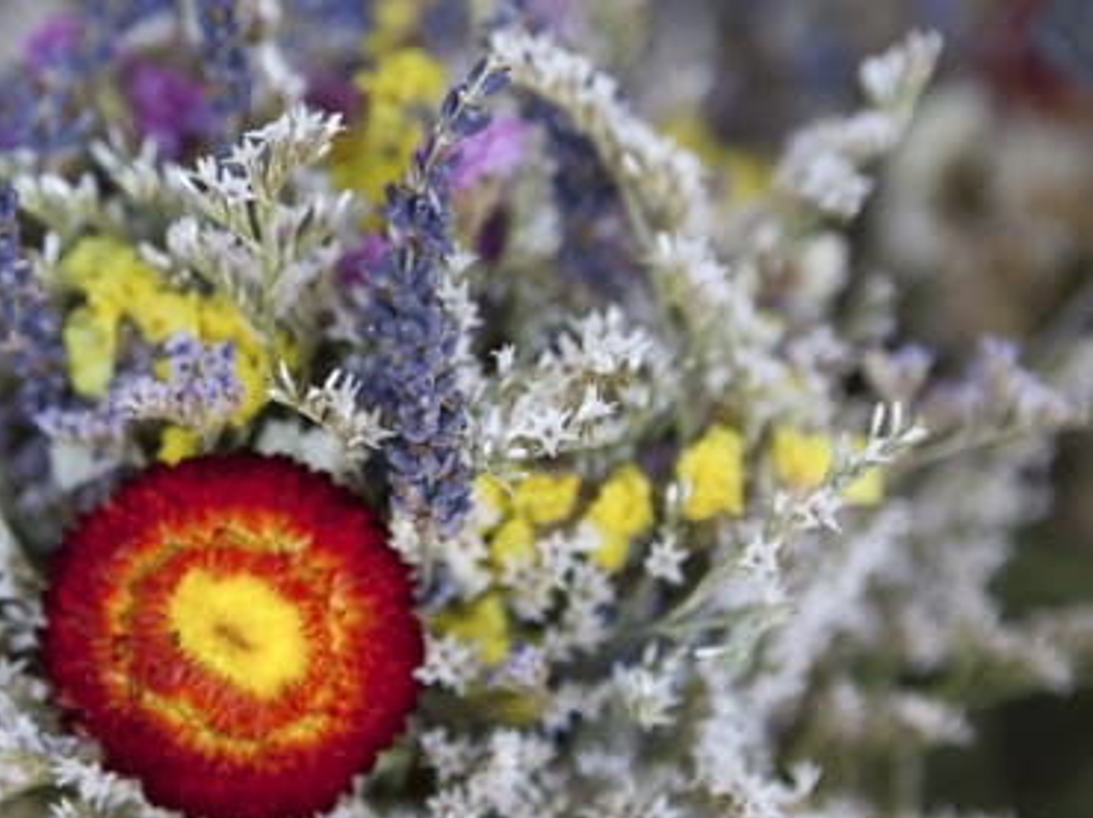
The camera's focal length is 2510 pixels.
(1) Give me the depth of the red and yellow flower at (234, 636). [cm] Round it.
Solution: 27cm
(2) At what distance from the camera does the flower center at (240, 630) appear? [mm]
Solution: 271mm
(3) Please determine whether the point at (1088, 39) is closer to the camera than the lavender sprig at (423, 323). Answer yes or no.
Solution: no
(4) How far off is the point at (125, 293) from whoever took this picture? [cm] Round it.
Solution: 29cm
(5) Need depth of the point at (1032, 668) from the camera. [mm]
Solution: 338mm
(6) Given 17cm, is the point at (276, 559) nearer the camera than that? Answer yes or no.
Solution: no
